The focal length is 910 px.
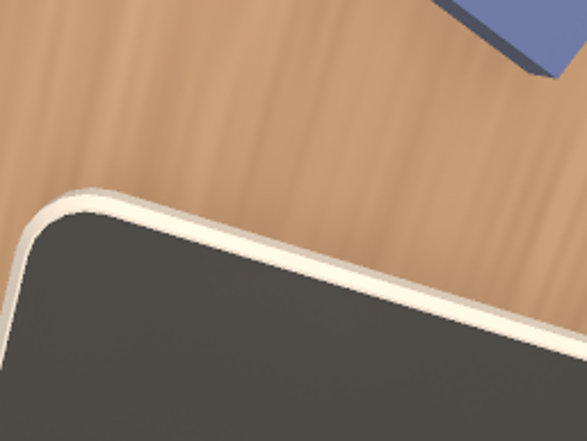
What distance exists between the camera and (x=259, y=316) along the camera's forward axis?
0.405 feet

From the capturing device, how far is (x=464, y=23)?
0.124 metres

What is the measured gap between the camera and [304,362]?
0.411 ft

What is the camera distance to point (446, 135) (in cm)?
12.8

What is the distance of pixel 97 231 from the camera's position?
0.393ft

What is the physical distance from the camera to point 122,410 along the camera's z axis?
0.125 meters

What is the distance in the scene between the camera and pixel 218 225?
0.126 metres

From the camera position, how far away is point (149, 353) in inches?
4.87

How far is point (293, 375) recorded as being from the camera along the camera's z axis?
12.6cm
